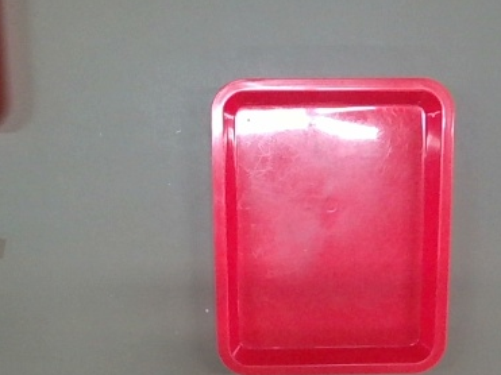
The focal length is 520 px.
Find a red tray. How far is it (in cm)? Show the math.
Location: (334, 169)
Opposite edges: (332, 80), (332, 374)
Span in pixels = 374 − 80 = 294 px
Physical span ≈ 32.8 cm
Distance = focal length × physical span ÷ span in pixels = 520 × 32.8 ÷ 294 = 58.0 cm
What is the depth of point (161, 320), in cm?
62.3
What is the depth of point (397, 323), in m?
0.629
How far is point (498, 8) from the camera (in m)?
0.577
